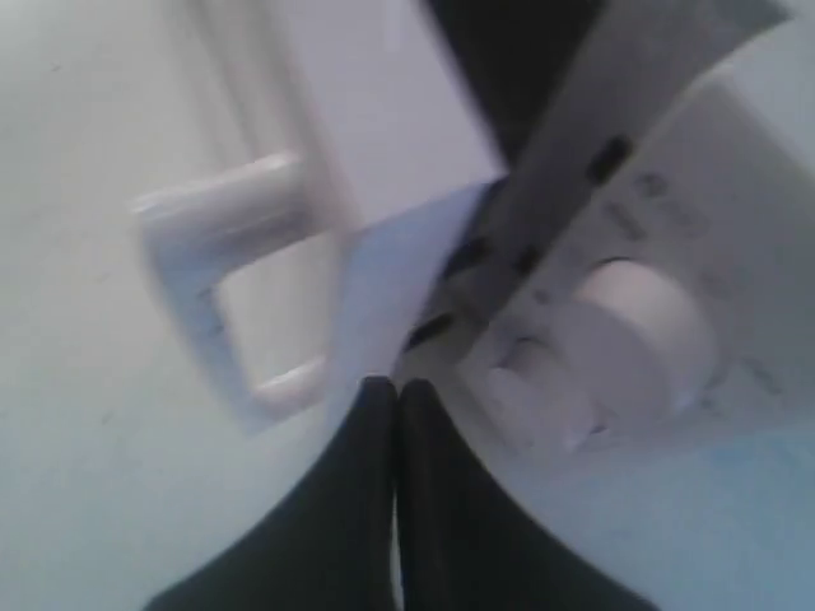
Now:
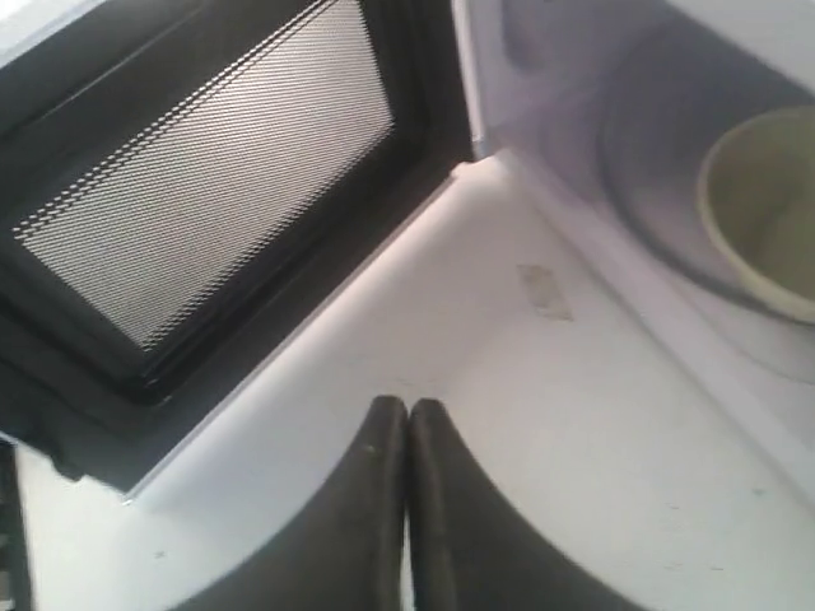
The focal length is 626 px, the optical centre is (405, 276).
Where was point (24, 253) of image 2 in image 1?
out of view
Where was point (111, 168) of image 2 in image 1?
out of view
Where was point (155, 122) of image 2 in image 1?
out of view
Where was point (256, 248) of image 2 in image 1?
out of view
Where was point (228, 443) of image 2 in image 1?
out of view
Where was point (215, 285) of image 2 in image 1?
out of view
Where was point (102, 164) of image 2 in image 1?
out of view
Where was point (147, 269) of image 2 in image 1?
out of view
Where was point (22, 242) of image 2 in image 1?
out of view
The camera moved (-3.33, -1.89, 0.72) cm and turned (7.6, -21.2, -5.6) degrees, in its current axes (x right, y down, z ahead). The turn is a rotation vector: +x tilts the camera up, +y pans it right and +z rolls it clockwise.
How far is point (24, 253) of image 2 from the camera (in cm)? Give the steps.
Same point in image 1: out of view, so can't triangulate
Depth ≈ 30.6 cm
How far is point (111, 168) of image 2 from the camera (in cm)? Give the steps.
Same point in image 1: out of view, so can't triangulate
Depth ≈ 31.6 cm
